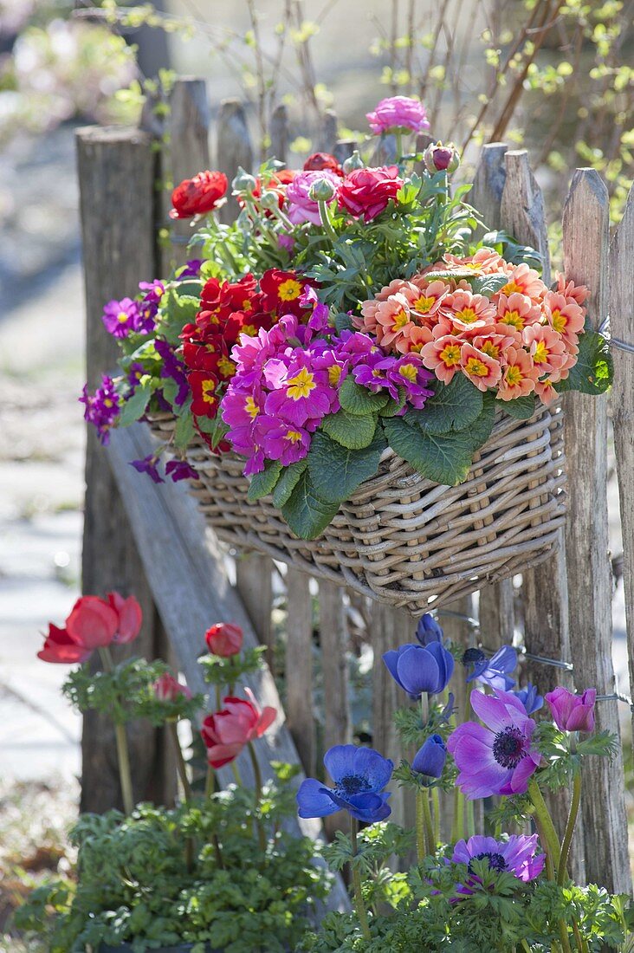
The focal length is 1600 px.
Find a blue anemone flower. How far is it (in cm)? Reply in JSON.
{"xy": [349, 785], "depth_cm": 127.6}
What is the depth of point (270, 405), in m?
1.253
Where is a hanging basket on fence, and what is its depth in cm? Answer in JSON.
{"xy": [407, 517], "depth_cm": 127.7}
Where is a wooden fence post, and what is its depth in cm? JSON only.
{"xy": [592, 546], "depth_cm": 150.6}
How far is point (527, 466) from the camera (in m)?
1.310
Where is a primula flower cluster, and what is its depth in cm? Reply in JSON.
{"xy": [482, 324], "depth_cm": 125.8}
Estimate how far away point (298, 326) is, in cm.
131.3
